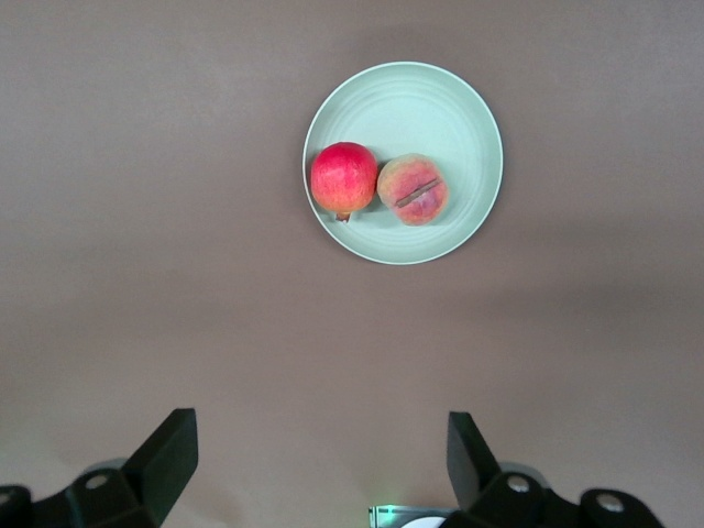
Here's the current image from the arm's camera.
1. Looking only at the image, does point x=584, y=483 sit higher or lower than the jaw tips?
lower
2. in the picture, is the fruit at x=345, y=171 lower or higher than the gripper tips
higher
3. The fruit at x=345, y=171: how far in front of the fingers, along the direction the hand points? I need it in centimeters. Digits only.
30.2
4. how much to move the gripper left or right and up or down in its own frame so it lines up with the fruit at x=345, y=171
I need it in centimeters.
right by 0.4, then up by 12.6
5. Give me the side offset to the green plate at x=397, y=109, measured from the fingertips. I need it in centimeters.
right by 6.3
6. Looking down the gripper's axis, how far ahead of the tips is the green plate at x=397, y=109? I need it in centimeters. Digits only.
34.6
